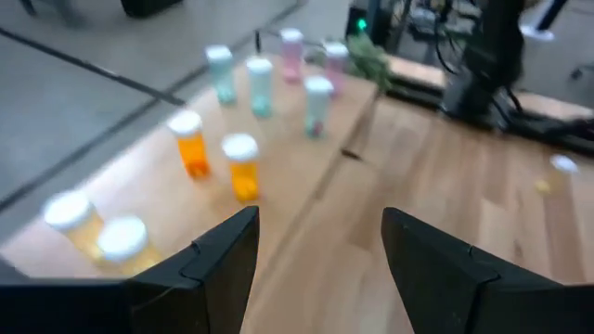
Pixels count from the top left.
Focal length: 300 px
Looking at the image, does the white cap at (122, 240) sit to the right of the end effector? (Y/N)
N

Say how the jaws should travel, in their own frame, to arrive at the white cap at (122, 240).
left 0.114 m, down 0.044 m, forward 0.054 m

